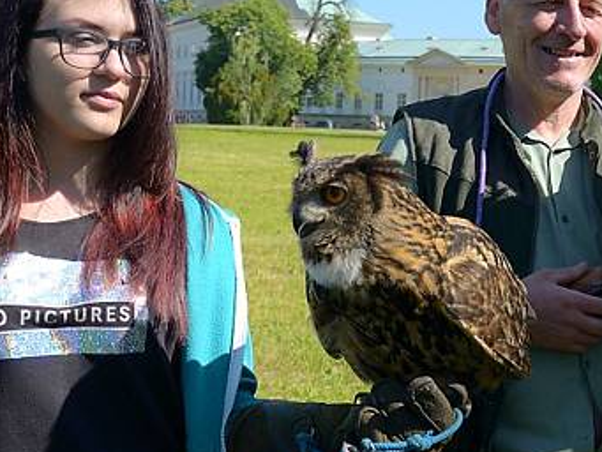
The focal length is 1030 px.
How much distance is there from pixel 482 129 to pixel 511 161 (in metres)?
0.10

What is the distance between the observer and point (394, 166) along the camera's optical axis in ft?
7.11

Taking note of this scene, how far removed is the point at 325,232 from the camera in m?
2.12

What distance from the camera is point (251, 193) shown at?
2004 cm

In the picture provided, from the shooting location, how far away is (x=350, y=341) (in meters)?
2.23

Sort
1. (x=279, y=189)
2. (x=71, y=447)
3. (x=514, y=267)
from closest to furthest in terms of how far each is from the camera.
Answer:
(x=71, y=447)
(x=514, y=267)
(x=279, y=189)

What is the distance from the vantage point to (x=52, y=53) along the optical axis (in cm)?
198

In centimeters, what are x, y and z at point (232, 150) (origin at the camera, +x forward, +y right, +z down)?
(3273, -211, -234)

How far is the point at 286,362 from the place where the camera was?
754cm

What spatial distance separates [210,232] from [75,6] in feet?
1.66

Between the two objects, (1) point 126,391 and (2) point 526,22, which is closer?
(1) point 126,391

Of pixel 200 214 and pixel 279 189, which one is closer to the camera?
pixel 200 214

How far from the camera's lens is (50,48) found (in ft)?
6.50

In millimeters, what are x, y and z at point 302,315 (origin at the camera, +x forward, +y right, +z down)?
(9221, 21, 800)

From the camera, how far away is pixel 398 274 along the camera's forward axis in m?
2.07

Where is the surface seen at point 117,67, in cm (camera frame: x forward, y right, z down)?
(199, -34, -29)

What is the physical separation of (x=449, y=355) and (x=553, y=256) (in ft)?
1.52

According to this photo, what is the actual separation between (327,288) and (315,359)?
18.4 ft

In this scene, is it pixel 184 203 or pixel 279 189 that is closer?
pixel 184 203

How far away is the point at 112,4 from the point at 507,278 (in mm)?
962

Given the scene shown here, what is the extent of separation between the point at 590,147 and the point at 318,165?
2.40ft

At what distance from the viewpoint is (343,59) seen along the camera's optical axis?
75865mm

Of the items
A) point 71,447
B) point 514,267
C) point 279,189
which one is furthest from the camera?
point 279,189
